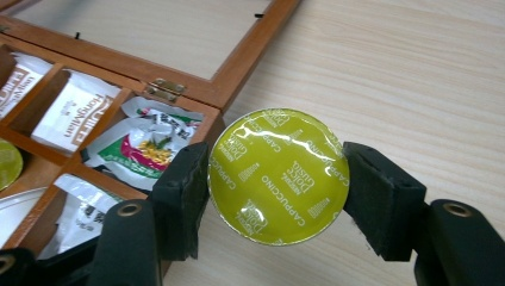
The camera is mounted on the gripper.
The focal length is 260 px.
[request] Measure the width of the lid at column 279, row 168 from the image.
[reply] 4.7 centimeters
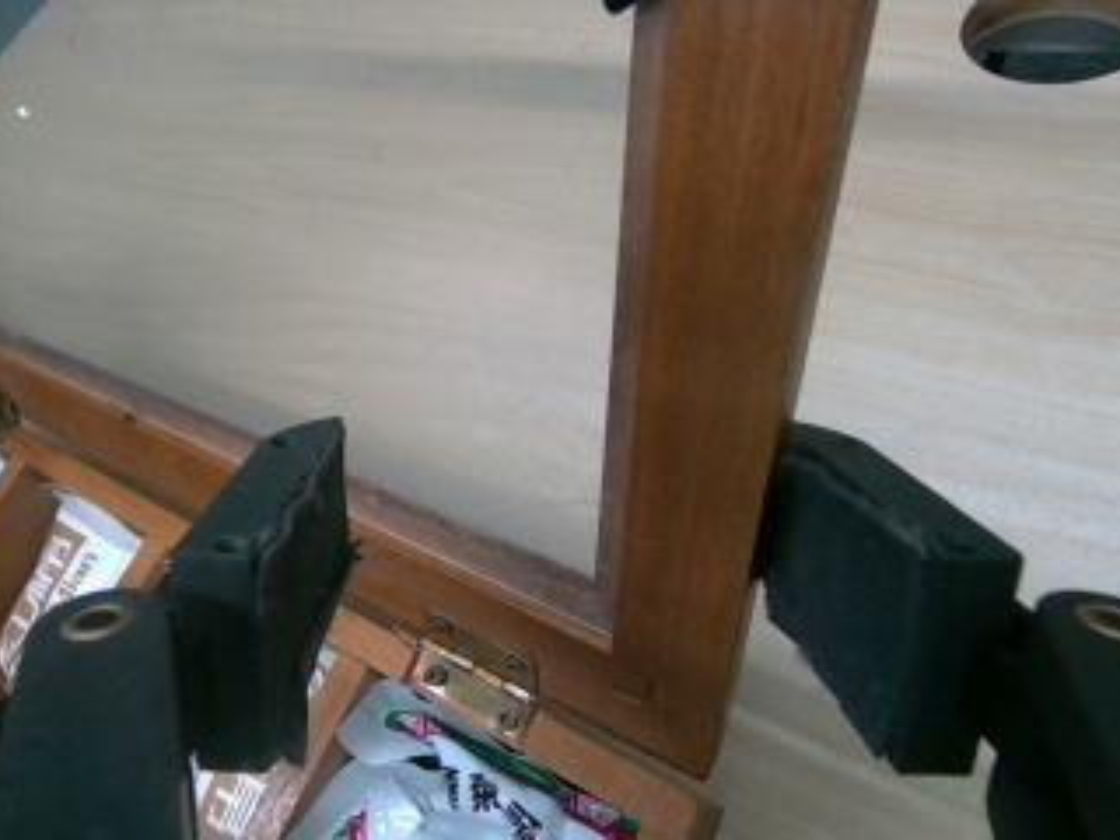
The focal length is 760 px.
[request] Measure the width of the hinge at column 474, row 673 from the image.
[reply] 1.3 centimeters
